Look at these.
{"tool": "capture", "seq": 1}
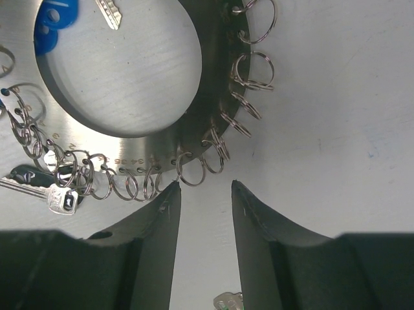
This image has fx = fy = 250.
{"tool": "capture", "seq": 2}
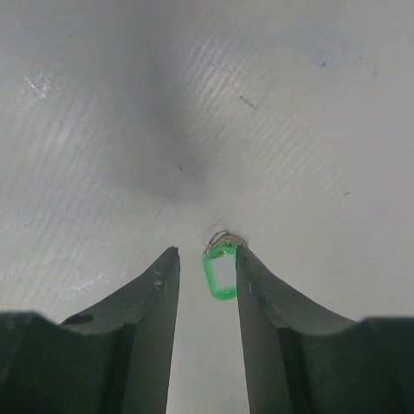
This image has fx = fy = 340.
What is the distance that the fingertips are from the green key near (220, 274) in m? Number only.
0.069

